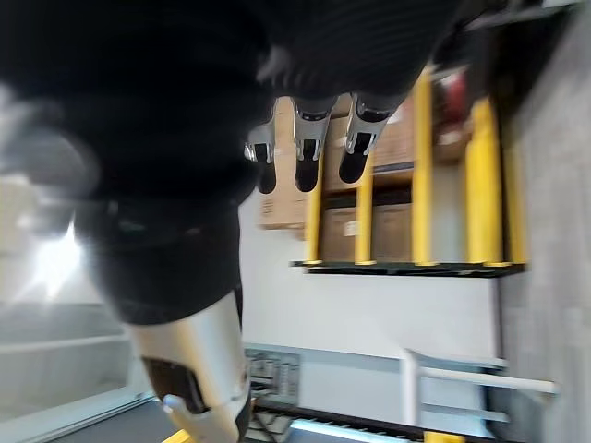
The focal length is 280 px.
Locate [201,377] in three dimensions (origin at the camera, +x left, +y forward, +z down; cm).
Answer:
(2.6, 8.5, 4.4)

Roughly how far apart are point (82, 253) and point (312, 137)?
0.099m

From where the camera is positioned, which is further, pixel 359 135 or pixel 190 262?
pixel 359 135

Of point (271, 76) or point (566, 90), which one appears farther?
point (566, 90)

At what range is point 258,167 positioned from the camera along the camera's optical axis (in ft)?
0.238

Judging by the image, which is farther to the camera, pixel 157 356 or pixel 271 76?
pixel 157 356

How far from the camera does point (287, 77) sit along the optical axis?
0.202 feet

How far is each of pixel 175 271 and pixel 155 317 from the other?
0.015 m

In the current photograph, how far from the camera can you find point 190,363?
0.081 metres

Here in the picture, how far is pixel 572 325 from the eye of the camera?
1061 mm

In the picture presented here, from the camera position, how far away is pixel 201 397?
8.9cm

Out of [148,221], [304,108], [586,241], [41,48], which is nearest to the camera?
[41,48]

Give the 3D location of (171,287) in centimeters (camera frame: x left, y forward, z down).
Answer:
(2.9, 7.1, 1.4)

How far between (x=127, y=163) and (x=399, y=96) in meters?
0.065

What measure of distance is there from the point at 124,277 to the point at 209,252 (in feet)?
0.067

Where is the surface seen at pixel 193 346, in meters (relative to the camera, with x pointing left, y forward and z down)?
(0.027, 0.079, 0.032)

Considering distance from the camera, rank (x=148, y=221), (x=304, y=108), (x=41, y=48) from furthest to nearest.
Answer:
(x=304, y=108) → (x=148, y=221) → (x=41, y=48)

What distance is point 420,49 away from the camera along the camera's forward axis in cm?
5.9

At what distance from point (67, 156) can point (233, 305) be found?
55 millimetres

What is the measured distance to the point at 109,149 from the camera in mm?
51

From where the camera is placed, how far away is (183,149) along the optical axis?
0.055 meters

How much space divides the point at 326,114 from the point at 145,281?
8.9 centimetres

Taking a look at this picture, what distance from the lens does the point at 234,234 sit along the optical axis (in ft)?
0.248
